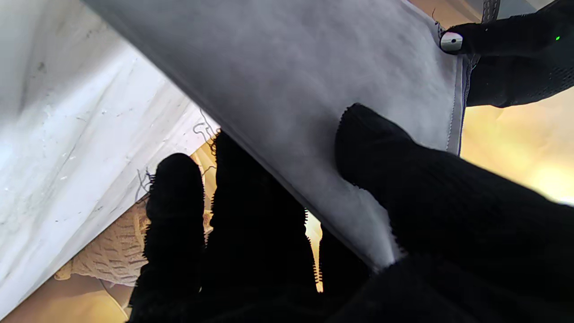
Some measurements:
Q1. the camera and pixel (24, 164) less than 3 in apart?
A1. Nope.

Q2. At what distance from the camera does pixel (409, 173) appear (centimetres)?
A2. ~7 cm.

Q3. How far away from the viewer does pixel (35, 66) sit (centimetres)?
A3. ~12 cm.

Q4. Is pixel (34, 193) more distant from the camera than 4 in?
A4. Yep.

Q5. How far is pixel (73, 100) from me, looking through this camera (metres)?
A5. ~0.16 m.

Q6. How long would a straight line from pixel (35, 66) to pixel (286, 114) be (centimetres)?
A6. ~13 cm.

